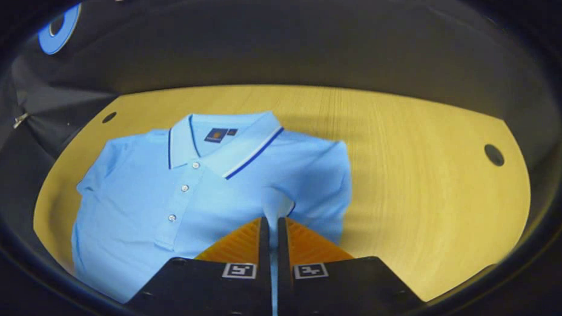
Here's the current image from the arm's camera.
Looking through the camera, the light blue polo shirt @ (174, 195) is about 0.20 m away.
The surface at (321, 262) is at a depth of 0.08 m.
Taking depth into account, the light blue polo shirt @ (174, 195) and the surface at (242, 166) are 0.10 m apart.
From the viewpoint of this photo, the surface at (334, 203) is 0.18 m away.
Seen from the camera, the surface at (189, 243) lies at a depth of 0.16 m.
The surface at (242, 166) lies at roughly 0.22 m from the camera.
